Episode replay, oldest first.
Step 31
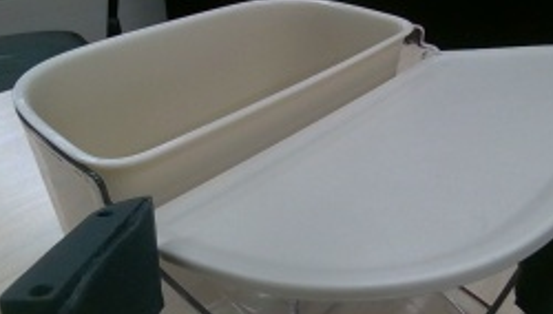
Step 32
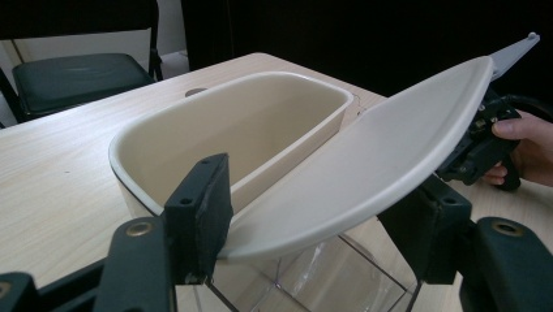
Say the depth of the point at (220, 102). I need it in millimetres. 197mm
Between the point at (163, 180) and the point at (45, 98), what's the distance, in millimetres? 1002mm
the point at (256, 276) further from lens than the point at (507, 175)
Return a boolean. false
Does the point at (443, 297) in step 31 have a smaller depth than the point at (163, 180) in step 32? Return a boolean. false
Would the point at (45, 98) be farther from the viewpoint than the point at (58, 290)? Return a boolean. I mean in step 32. true
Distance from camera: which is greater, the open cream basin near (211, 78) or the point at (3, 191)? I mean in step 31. the point at (3, 191)
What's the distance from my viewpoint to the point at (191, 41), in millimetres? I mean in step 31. 212mm
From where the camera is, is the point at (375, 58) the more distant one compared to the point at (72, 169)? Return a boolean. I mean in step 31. true
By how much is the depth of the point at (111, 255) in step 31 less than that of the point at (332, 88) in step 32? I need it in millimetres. 136mm
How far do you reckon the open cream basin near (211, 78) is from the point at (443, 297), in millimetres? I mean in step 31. 171mm
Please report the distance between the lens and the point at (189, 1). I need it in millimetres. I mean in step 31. 1392mm
